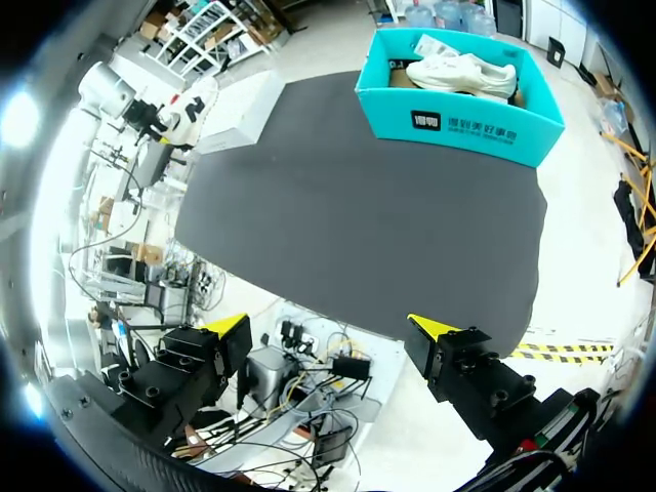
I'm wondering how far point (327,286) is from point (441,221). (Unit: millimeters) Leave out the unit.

264

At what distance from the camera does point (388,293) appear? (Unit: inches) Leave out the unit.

15.5

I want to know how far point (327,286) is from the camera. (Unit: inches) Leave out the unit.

17.6

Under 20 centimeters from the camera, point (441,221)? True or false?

False.

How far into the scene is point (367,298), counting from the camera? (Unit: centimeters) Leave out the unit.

40.9

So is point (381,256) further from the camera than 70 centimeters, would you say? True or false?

False.

